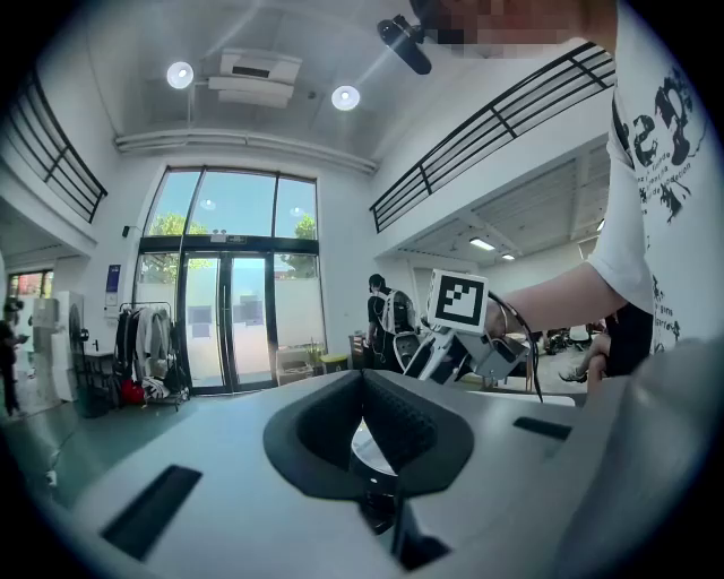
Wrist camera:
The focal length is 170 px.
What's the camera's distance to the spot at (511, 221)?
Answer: ~330.4 cm.
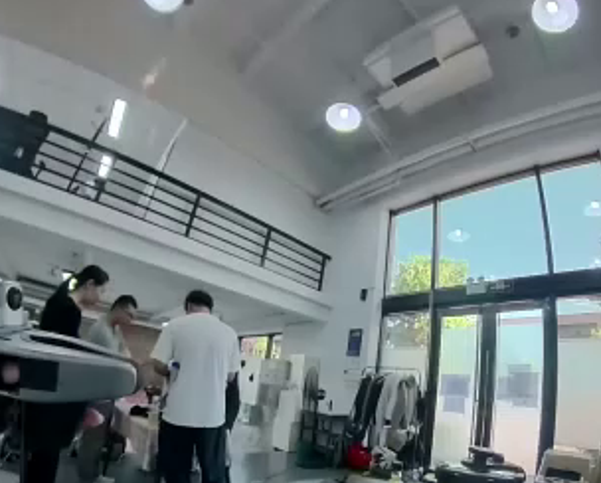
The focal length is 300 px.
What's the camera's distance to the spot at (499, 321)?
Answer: ~373.0 cm.
